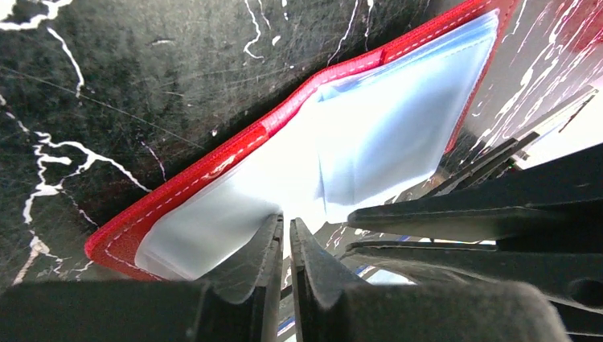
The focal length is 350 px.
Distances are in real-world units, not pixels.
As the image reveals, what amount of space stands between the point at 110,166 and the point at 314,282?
0.055 metres

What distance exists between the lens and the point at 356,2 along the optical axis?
9.7 cm

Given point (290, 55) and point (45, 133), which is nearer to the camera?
point (45, 133)

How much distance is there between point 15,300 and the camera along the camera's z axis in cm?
3.1

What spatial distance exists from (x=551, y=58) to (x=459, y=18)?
21.9cm

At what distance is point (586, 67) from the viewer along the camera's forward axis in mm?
397

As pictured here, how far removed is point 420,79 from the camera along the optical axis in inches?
4.84

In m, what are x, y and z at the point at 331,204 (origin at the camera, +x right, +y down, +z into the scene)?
(0.014, 0.016, 0.163)

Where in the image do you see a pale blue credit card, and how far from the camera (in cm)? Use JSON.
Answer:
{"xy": [397, 121], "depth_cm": 13.6}

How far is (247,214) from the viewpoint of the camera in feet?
0.412

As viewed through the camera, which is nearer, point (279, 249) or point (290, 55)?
point (290, 55)

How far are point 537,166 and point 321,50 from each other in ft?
0.288

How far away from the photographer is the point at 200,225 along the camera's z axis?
11.2 cm

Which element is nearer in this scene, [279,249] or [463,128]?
[279,249]

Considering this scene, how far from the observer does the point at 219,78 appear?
0.084 metres

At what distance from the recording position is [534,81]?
0.954 ft

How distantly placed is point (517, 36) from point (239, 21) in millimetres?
180

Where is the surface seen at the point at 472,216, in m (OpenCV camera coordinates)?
(0.063, 0.017, 0.130)
